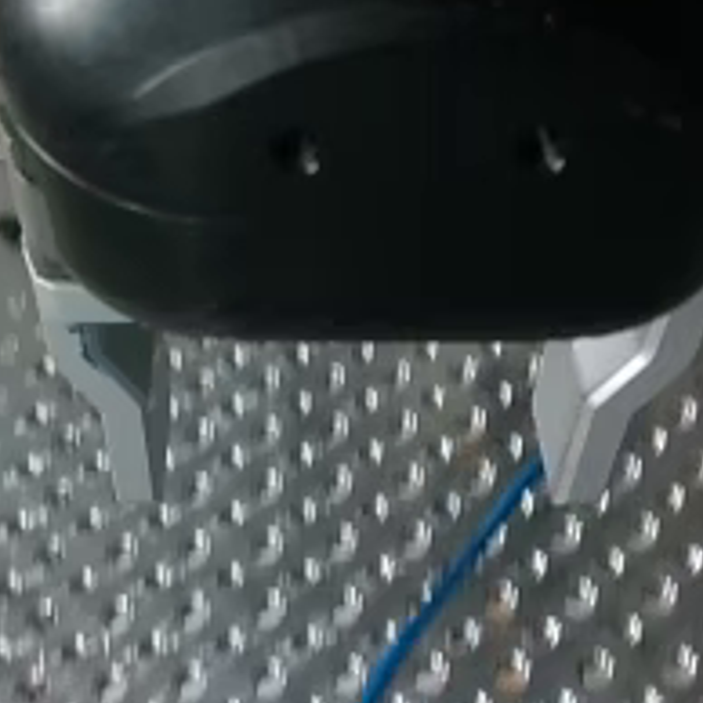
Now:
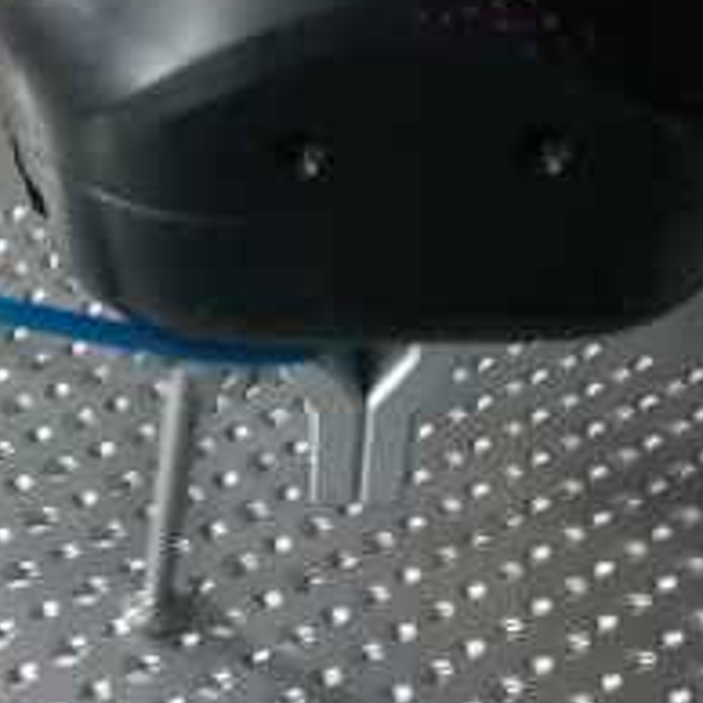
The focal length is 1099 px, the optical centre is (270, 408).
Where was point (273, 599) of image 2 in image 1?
out of view
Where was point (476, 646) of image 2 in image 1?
out of view
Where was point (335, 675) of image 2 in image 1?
out of view
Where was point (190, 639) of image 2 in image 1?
out of view
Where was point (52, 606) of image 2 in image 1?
out of view
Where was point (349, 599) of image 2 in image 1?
out of view
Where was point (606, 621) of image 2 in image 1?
out of view
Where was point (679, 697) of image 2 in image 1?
out of view
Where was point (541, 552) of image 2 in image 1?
out of view
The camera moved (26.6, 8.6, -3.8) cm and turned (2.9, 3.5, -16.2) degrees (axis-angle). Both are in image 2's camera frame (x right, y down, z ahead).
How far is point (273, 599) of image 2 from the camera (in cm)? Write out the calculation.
In image 1: out of view, so can't triangulate
Estimated depth ≈ 31.7 cm
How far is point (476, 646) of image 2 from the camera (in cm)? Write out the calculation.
In image 1: out of view, so can't triangulate
Estimated depth ≈ 31.9 cm
